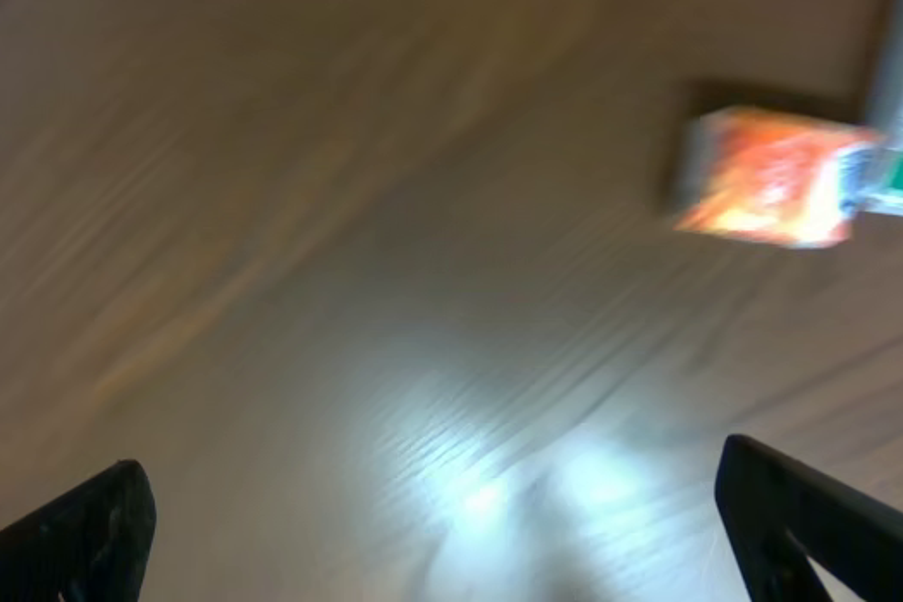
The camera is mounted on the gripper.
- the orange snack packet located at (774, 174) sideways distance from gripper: Right 16.3 centimeters.
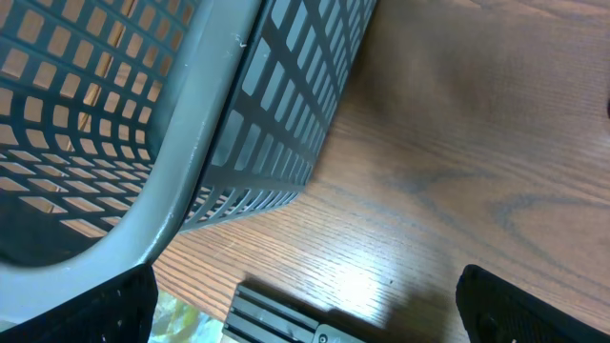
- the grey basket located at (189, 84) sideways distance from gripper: Left 3.7 centimeters.
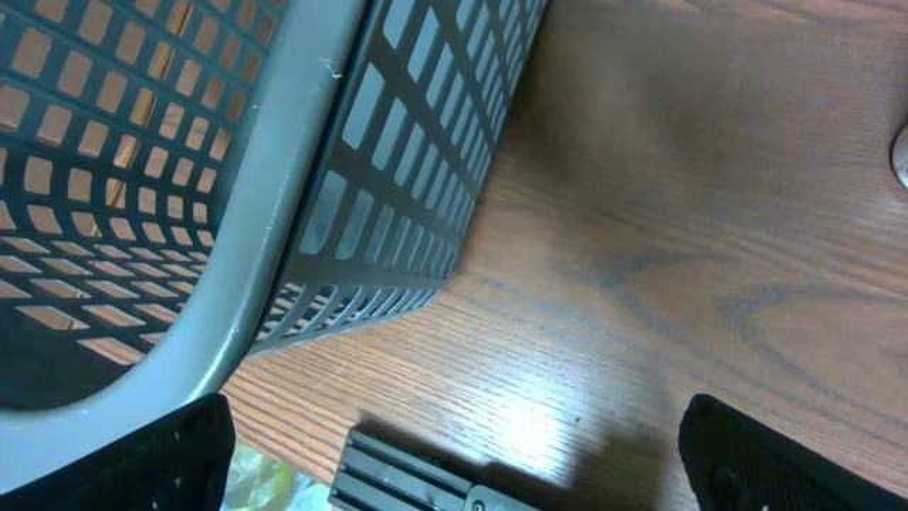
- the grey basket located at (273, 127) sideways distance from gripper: Left 4.1 centimeters.
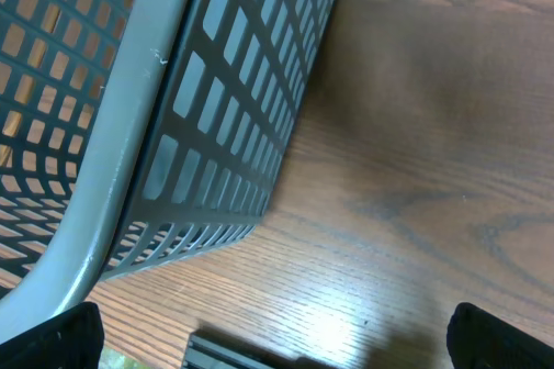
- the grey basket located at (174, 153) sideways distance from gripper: Left 3.9 centimeters.
